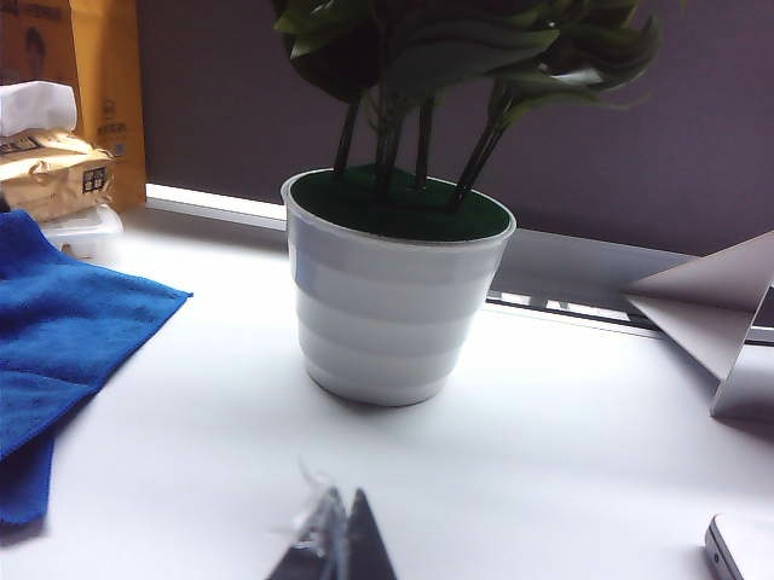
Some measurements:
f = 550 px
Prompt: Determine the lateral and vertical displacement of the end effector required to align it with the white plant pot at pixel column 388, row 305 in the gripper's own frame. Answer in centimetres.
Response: right 0.2, down 8.8

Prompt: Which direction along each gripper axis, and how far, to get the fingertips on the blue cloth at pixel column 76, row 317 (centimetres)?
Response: left 23.8, down 14.1, forward 29.1

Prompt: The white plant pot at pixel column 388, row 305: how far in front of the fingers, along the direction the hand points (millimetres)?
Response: 221

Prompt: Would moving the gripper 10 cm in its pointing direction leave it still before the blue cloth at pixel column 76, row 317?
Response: yes

